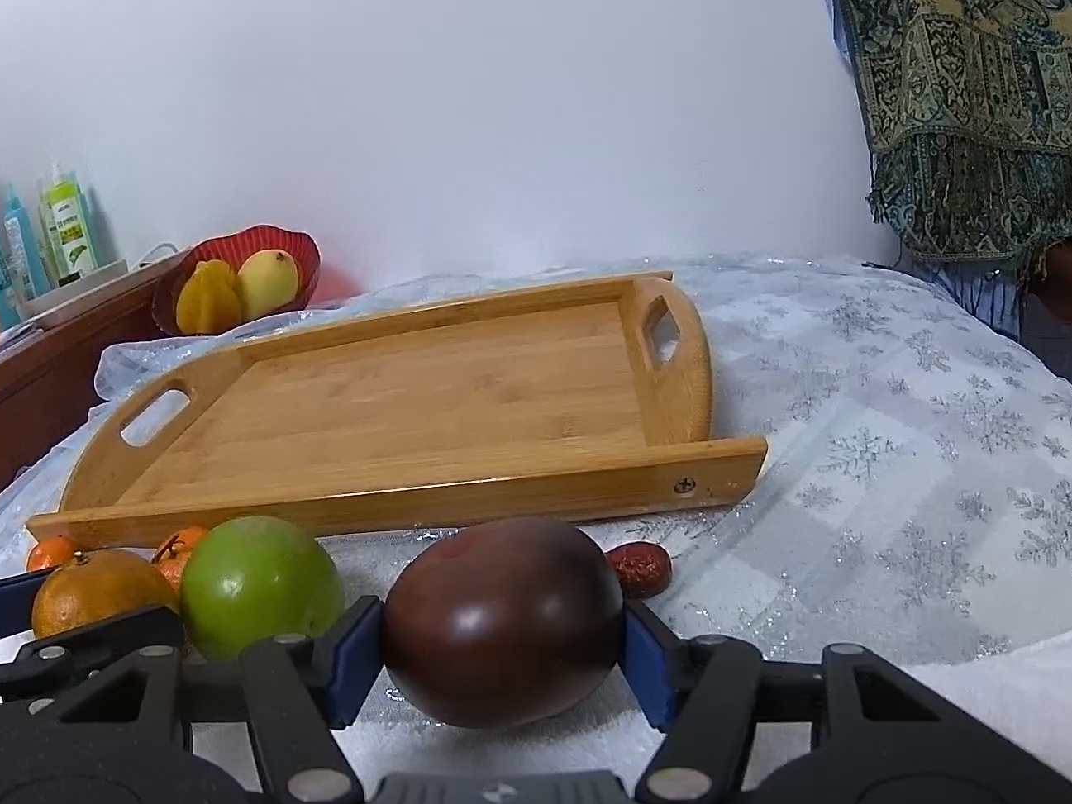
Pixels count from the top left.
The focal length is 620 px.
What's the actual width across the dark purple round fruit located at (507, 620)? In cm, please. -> 5.3 cm.
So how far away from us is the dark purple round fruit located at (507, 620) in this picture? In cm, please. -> 11.8 cm.
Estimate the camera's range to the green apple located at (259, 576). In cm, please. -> 17.9 cm.
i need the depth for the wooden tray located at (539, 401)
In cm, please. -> 31.5 cm.
